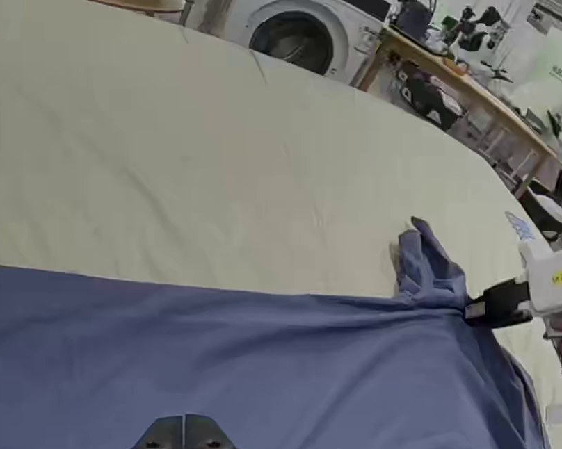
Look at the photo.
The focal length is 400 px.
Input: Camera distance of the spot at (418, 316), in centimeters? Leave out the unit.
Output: 46.1
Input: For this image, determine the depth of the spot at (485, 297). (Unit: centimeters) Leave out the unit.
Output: 50.4
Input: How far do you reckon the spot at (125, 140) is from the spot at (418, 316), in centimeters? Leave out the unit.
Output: 39.8
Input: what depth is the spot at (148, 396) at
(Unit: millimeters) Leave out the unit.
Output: 232
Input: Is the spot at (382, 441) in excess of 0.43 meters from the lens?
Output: No
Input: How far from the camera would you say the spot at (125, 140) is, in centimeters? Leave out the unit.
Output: 41.2
